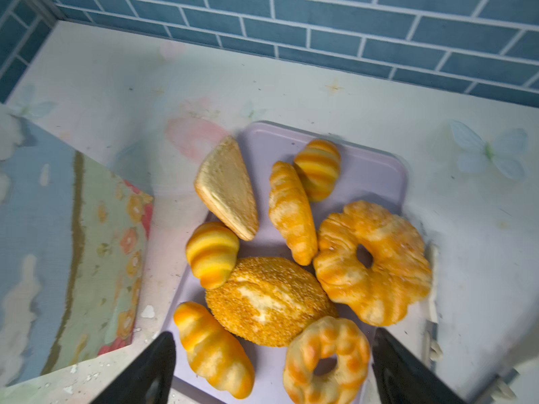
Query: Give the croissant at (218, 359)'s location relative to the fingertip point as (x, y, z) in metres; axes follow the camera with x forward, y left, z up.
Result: (0.172, 0.060, -0.111)
